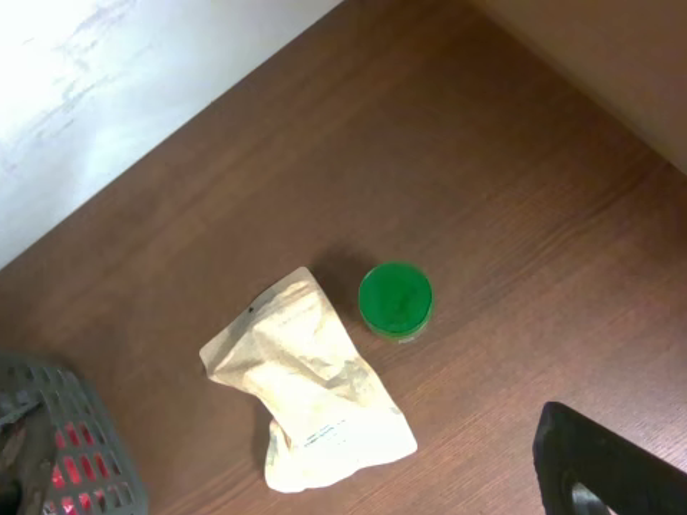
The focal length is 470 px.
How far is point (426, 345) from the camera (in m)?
0.477
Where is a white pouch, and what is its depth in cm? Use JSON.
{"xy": [281, 353], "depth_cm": 47.1}
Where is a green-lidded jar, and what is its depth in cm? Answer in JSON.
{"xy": [396, 293], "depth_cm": 41.6}
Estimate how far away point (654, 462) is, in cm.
6.8
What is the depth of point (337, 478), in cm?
44.8
